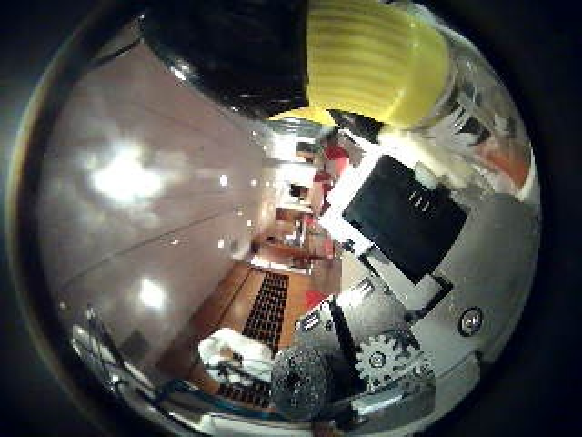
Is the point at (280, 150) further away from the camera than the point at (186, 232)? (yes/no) yes
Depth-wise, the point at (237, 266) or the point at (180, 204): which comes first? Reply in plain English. It's the point at (180, 204).
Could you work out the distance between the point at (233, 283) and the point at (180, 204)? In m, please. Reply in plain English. approx 2.78 meters
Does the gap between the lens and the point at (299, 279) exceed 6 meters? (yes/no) no
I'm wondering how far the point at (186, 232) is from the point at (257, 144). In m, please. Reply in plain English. Close to 3.36 meters.
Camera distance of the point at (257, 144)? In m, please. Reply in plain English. That's 4.17 meters.
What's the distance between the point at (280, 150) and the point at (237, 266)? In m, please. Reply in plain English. Estimated: 4.87 meters.
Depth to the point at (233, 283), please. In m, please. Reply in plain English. 3.70 meters from the camera.
